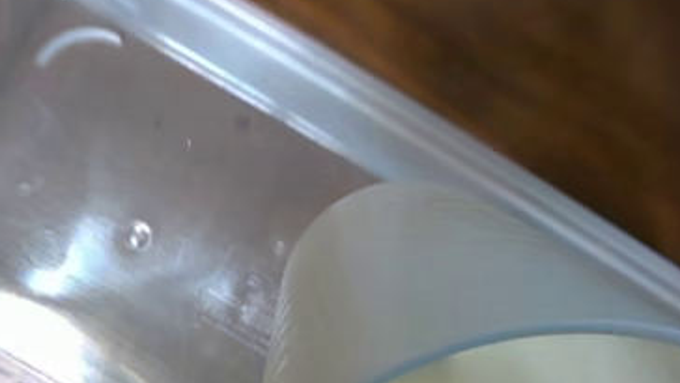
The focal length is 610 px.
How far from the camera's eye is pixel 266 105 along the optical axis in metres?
0.27

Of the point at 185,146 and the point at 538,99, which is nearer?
the point at 185,146

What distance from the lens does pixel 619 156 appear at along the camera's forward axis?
291 millimetres

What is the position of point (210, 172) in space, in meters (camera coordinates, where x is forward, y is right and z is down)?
(0.266, -0.058, -0.008)

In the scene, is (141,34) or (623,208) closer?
(141,34)

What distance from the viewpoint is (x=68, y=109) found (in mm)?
256

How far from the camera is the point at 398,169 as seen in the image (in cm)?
27.7

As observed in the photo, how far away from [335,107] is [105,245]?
4.71 inches

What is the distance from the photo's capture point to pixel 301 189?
0.27 meters

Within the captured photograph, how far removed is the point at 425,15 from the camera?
0.904 feet

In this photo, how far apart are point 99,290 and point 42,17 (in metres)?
0.12

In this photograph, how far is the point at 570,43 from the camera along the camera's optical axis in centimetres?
28.5

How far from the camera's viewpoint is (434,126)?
279 millimetres

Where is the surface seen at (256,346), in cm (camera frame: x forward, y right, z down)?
(27.3, -3.8, 7.1)

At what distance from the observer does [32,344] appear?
0.850 feet

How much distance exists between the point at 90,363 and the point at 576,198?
0.23 m

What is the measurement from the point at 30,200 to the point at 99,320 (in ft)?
0.21

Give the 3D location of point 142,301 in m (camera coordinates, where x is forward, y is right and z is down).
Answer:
(0.264, -0.090, 0.050)

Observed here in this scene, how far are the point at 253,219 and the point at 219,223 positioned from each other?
15 mm

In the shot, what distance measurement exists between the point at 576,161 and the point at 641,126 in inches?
1.26
